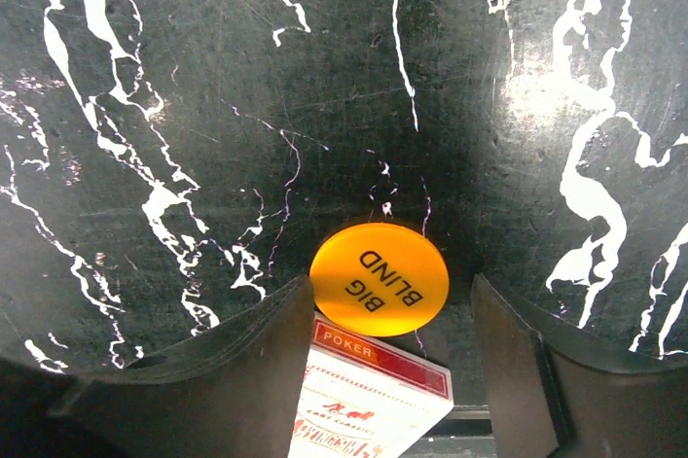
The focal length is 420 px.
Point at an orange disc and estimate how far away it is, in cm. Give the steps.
Pixel: (379, 275)
Edges: (311, 279), (448, 279)
Size in the image = 448 − 311 = 137 px
True size ≈ 4.7 cm
Depth = focal length × true size ÷ size in the image = 420 × 4.7 ÷ 137 = 14.4 cm
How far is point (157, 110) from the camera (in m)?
0.12
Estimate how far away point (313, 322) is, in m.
0.15
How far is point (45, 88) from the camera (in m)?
0.12
